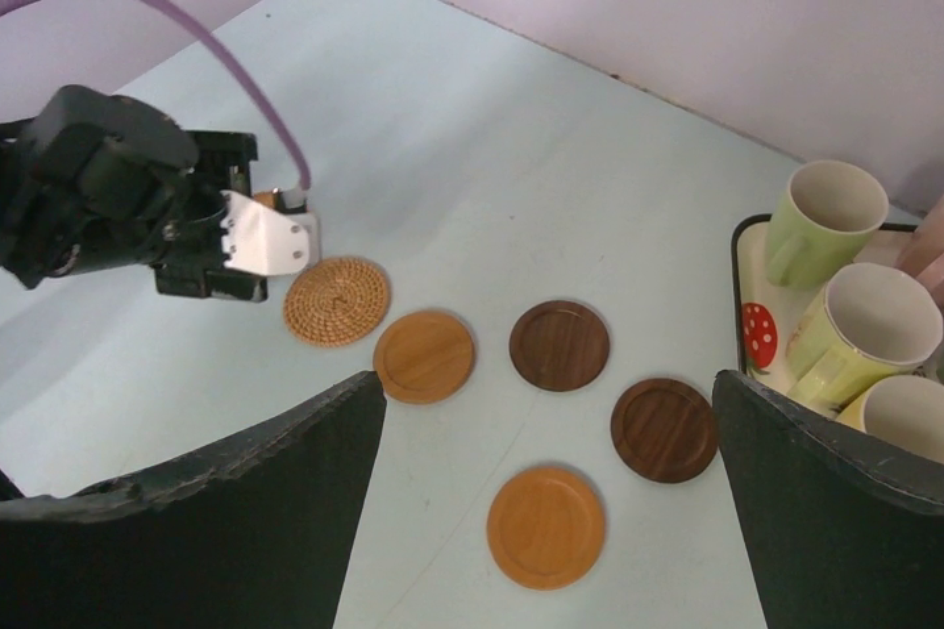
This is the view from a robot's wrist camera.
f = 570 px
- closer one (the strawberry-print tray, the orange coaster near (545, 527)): the orange coaster
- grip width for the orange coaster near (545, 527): 90 mm
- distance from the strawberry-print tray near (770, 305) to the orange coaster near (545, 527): 289 mm
